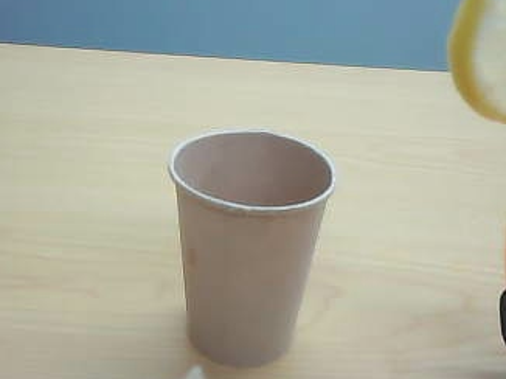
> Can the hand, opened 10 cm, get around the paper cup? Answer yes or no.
Yes.
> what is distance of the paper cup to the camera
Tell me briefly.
35.0 cm.
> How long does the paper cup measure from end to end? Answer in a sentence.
I'd say 11.1 cm.
